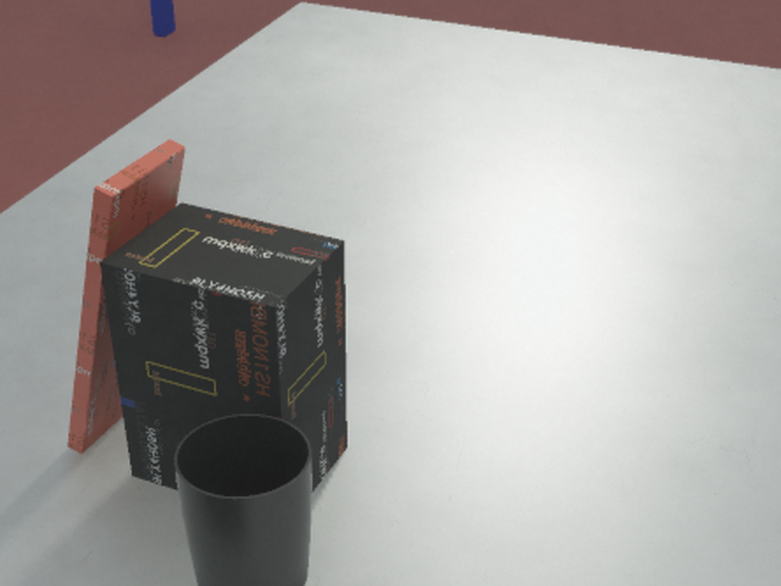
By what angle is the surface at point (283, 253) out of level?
about 0°
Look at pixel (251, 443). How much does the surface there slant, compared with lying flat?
about 89°
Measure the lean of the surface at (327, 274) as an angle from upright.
about 0°
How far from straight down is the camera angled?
about 59°
